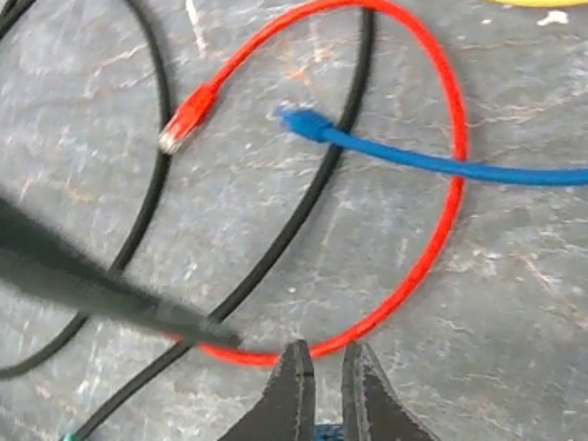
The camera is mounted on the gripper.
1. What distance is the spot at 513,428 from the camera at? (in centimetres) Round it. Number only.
26
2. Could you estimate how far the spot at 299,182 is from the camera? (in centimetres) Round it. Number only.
36
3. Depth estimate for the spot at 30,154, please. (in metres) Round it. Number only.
0.53
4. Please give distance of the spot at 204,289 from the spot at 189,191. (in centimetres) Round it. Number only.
6
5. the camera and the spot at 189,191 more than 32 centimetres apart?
yes
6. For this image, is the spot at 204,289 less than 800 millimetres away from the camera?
yes
